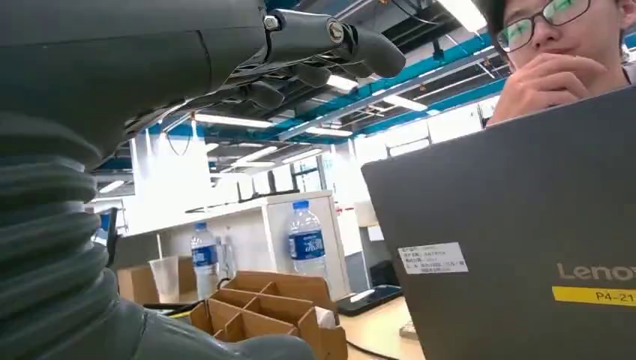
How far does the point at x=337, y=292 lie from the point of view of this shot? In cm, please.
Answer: ~71.0 cm
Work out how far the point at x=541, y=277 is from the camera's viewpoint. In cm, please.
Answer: ~24.2 cm
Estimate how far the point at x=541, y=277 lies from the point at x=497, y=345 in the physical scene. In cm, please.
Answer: ~8.5 cm
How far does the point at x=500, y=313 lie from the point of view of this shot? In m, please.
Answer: ~0.272 m
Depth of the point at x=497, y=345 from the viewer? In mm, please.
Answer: ~284 mm
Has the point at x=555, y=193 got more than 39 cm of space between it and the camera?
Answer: No
